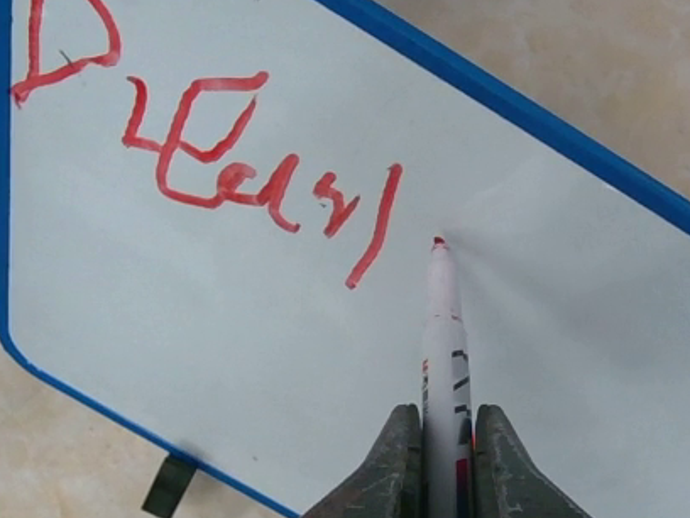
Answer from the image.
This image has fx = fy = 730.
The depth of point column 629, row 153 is 34.0 cm.
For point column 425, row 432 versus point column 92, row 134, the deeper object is point column 92, row 134.
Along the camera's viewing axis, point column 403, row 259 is 20.5 cm out.
